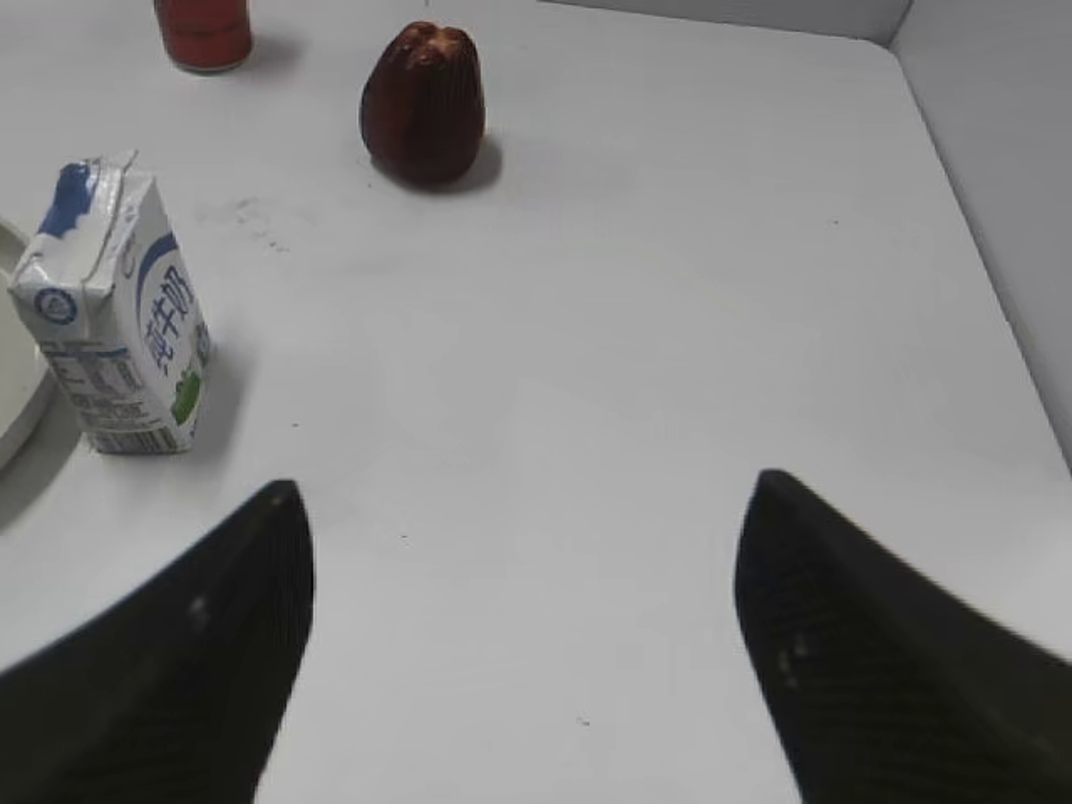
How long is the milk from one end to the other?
close to 0.122 m
